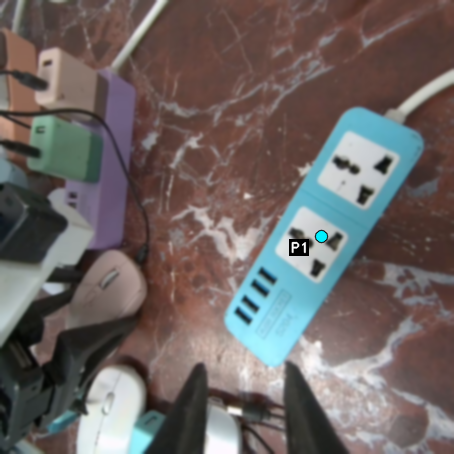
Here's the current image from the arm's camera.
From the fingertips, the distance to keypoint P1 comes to 92 mm.
